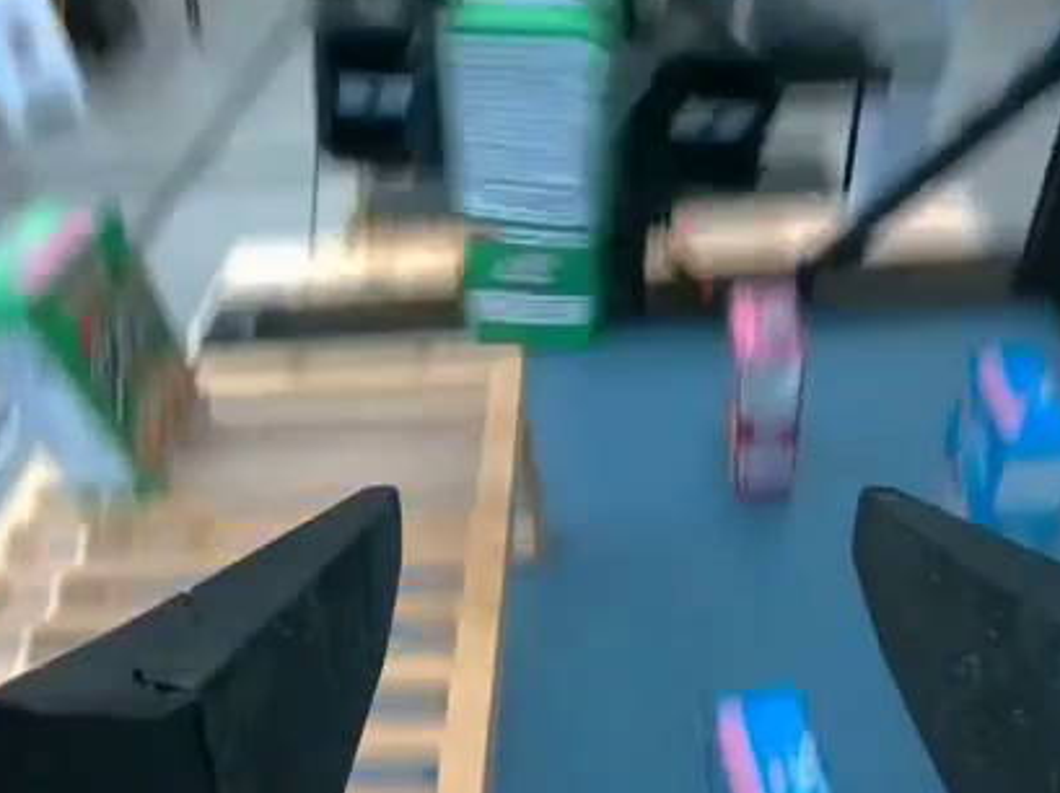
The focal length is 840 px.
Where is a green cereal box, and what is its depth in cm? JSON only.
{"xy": [55, 307], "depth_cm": 34.0}
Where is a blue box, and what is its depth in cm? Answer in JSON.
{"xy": [768, 745], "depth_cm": 32.5}
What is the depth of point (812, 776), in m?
0.314
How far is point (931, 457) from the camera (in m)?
0.592
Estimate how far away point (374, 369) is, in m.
0.464
